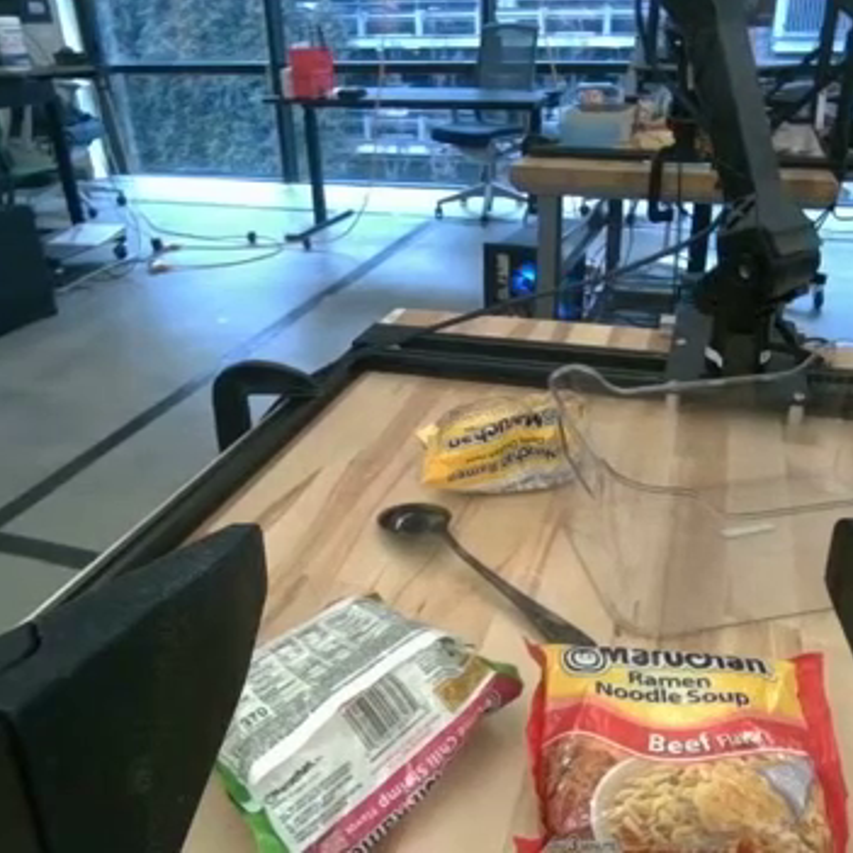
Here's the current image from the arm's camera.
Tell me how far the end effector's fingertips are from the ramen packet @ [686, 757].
26 cm
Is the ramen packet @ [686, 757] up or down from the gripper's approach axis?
down
